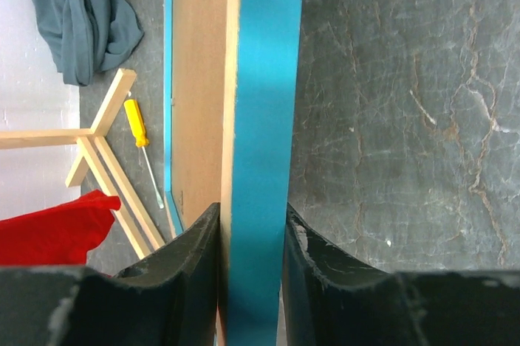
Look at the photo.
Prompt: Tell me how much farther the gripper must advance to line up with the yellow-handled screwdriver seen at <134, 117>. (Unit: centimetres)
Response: 26.1 cm

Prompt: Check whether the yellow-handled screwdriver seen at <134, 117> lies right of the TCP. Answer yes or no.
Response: no

